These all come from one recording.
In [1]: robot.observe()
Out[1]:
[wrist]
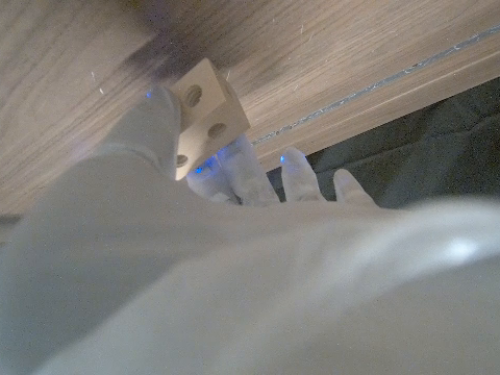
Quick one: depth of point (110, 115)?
209 mm.

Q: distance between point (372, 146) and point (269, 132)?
334 mm.

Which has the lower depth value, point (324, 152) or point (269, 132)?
Point (269, 132).

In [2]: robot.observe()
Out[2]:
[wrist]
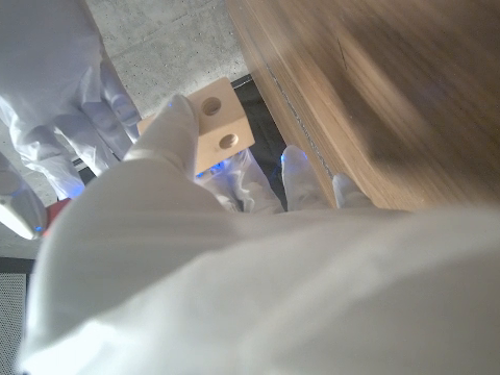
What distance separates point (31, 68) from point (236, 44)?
755 mm.

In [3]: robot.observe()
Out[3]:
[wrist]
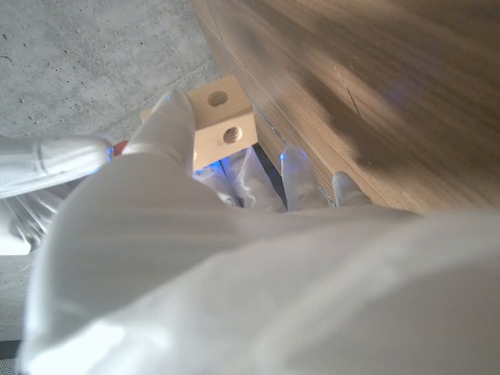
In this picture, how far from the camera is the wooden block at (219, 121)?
132 mm.

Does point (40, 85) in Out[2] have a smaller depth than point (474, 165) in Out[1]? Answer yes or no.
Yes.

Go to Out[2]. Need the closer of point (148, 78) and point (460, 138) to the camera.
Point (460, 138).

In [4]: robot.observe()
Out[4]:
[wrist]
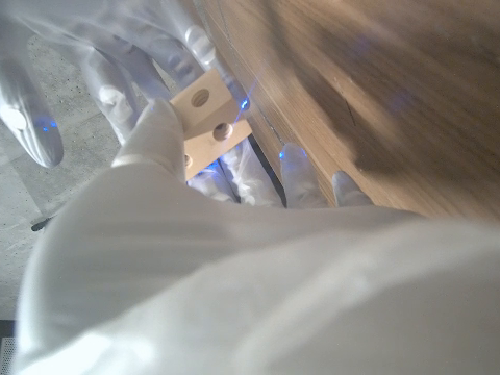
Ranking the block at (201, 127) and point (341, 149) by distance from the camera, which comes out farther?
Point (341, 149).

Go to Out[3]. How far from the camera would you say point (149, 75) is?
681 mm.

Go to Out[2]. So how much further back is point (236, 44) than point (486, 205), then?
701 mm.

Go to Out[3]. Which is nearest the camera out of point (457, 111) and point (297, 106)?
Point (457, 111).

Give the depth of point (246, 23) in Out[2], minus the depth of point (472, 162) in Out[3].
397 mm.

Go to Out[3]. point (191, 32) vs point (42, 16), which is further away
Point (191, 32).

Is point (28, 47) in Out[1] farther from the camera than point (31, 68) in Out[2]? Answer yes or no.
No.

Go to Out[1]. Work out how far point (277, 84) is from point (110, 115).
155 mm.

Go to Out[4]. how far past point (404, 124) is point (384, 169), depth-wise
38 mm.

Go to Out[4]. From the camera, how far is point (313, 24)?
176 mm.

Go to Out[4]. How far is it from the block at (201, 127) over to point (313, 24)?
120 mm.

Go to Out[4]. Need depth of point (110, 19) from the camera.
161 mm.

